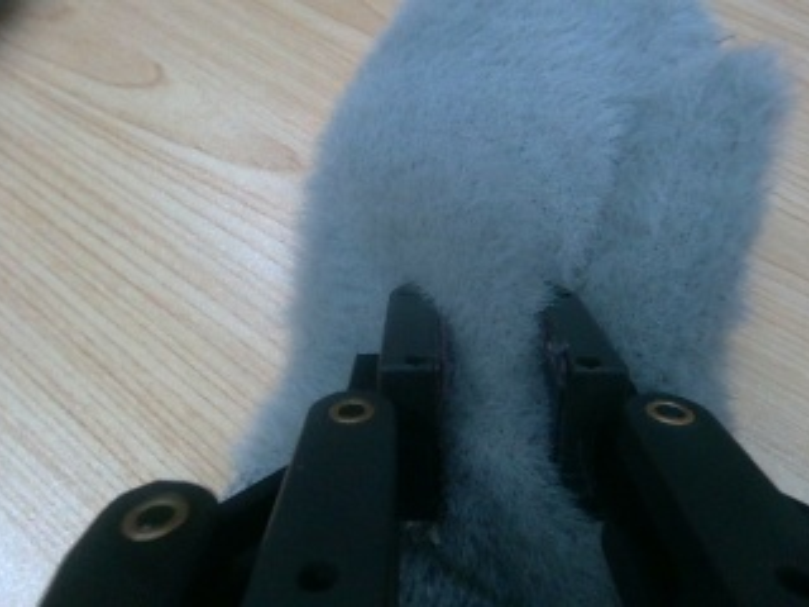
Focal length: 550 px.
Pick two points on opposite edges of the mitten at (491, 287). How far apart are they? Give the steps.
Physical span: about 9.0 cm
Edges: (300, 238), (723, 348)
Span in pixels = sqrt((723 - 300)^2 + (348 - 238)^2) = 437 px
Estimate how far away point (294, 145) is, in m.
0.143
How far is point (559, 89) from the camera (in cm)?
14.9
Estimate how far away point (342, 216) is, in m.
0.120
